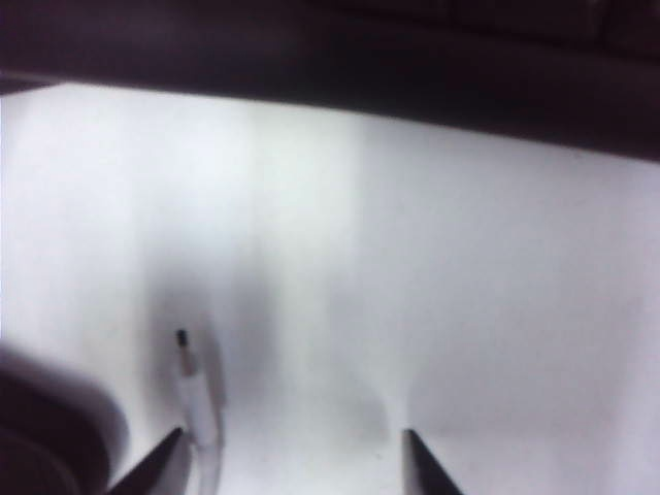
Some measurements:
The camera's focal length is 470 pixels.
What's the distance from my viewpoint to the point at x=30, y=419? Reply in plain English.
The point at x=30, y=419 lies at roughly 0.110 m from the camera.
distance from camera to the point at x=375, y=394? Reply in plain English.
The point at x=375, y=394 lies at roughly 0.110 m from the camera.
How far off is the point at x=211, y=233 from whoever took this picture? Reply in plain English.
From the look of it, the point at x=211, y=233 is 0.105 m from the camera.
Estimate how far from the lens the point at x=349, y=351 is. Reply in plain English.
From the look of it, the point at x=349, y=351 is 0.109 m from the camera.
